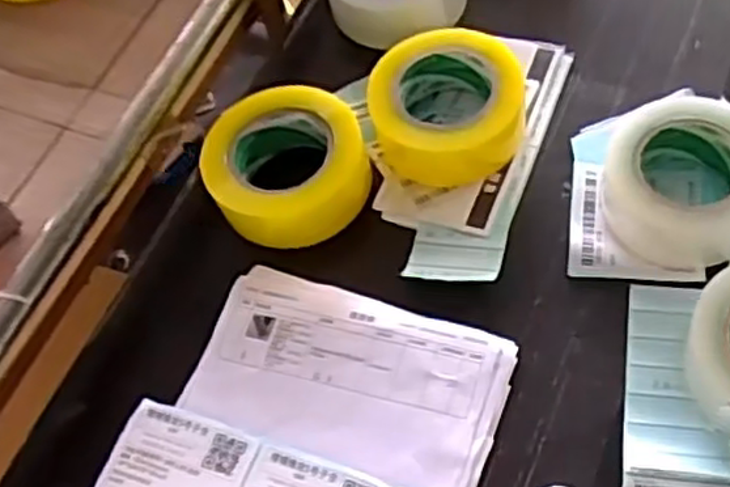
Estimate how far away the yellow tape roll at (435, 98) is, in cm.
67.1
